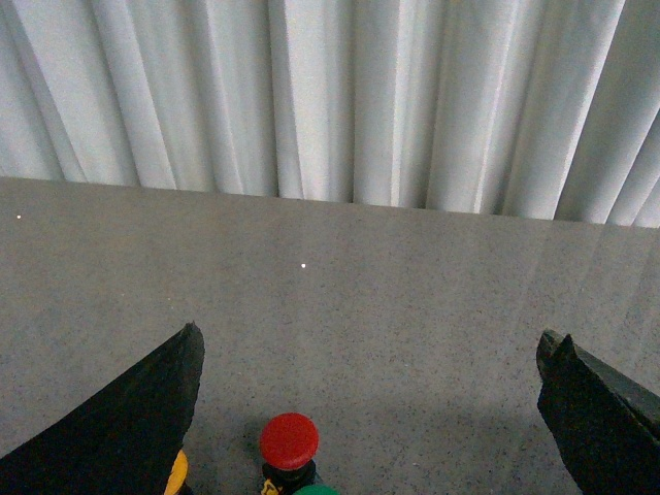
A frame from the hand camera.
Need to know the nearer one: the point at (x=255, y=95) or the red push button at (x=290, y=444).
The red push button at (x=290, y=444).
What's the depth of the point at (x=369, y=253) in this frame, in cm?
59.6 centimetres.
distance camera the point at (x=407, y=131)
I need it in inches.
26.1 inches.
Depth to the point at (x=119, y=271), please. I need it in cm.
55.2 centimetres.
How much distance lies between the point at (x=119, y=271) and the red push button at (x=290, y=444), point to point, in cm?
40.3 centimetres.
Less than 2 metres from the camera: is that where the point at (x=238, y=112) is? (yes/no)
Yes.
